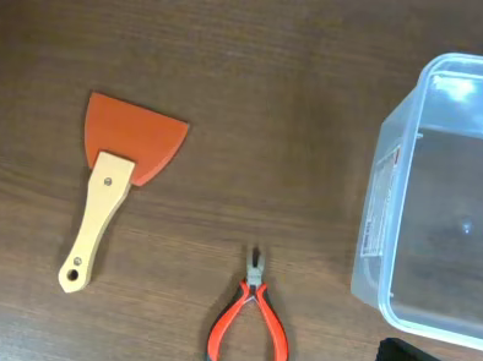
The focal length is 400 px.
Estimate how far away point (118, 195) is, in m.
0.356
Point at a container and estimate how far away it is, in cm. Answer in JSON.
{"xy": [466, 263], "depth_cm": 34.0}
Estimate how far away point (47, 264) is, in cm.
37.1
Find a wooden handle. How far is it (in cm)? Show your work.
Position in the image: (109, 178)
Opposite edges: (70, 291), (119, 157)
Size in pixels = √((119 − 70)² + (291 − 157)²) = 143 px
Real size ≈ 12.7 cm
Distance = focal length × real size / size in pixels = 400 × 12.7 / 143 = 35.5 cm
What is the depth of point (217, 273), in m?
0.357
